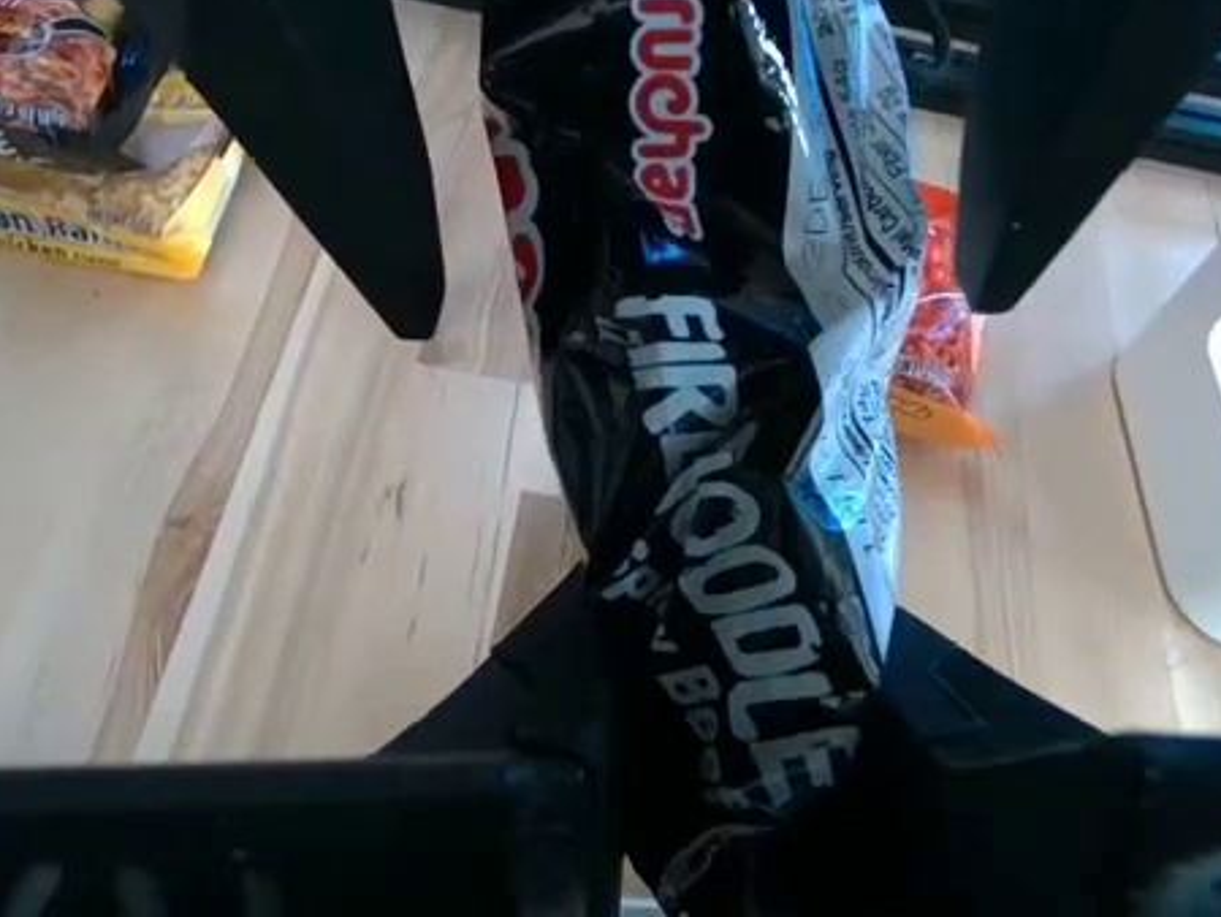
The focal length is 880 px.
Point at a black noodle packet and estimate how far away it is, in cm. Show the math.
Location: (695, 77)
Edge pixels: (549, 432), (890, 366)
Apparent span = √((890 - 549)² + (432 - 366)²) = 347 px
Physical span ≈ 3.3 cm
Depth = focal length · physical span / apparent span = 880 · 3.3 / 347 = 8.4 cm
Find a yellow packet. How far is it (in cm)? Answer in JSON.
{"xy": [128, 221], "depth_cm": 27.6}
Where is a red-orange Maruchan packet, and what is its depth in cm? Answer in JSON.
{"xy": [937, 359], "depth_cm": 28.7}
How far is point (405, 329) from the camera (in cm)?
9.8
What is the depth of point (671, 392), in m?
0.077
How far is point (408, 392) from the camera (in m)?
0.294
